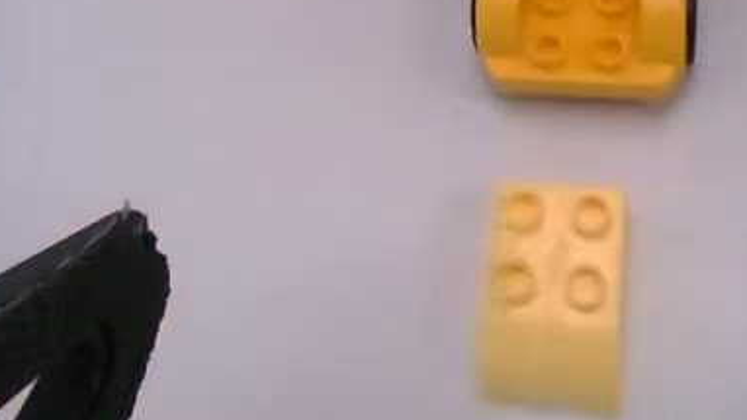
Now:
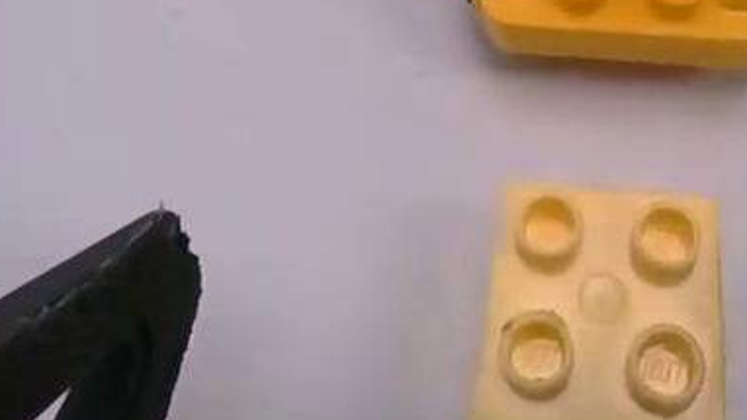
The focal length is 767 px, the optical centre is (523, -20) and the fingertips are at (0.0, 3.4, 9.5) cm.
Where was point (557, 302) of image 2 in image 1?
[527, 252]
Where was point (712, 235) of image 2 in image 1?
[620, 212]
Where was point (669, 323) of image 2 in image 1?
[590, 263]
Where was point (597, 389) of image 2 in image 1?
[547, 300]
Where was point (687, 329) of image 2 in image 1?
[600, 266]
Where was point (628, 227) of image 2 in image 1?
[569, 208]
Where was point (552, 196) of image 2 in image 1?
[524, 191]
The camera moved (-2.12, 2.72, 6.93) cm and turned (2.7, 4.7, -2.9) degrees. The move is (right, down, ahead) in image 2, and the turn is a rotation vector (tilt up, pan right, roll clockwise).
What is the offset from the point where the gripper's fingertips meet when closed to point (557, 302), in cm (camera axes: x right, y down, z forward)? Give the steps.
In image 1: (527, 252)
Lens distortion: small
Without the rotation = (527, 252) rotated by (-2.7, -4.7, 2.9) degrees = (448, 293)
Parallax in x = 448 - 557 = -109 px
Pixels from centre = 448 - 523 = -75 px
Depth = (focal length * move right - pixels from centre * move ahead) / parallax = (767 * (-2.12) - (-75) * 6.93) / (-109) = (-1626.04 - (-519.75)) / (-109) = -1106.29 / (-109) = 10.1 cm
Right of the camera = (x - centre x) * depth / focal length = (557 - 523) * 10.1 / 767 = 0.4 cm
Down from the camera = (y - centre y) * depth / focal length = (302 - (-20)) * 10.1 / 767 = 4.2 cm
From the fingertips = (right, down, depth) - fingertips = (0.4, 4.2, 10.1) - (0.0, 3.4, 9.5) = (0.4, 0.8, 0.6) cm
Between the fingers? maybe
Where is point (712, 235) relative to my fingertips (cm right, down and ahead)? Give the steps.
In image 1: (620, 212)
Lens distortion: small
Without the rotation = (620, 212) rotated by (-2.7, -4.7, 2.9) degrees = (545, 254)
Parallax in x = 545 - 712 = -167 px
Pixels from centre = 545 - 523 = 22 px
Depth = (focal length * move right - pixels from centre * move ahead) / parallax = (767 * (-2.12) - 22 * 6.93) / (-167) = (-1626.04 - 152.46) / (-167) = -1778.5 / (-167) = 10.6 cm
Right of the camera = (x - centre x) * depth / focal length = (712 - 523) * 10.6 / 767 = 2.6 cm
Down from the camera = (y - centre y) * depth / focal length = (235 - (-20)) * 10.6 / 767 = 3.5 cm
From the fingertips = (right, down, depth) - fingertips = (2.6, 3.5, 10.6) - (0.0, 3.4, 9.5) = (2.6, 0.1, 1.1) cm
Between the fingers? maybe
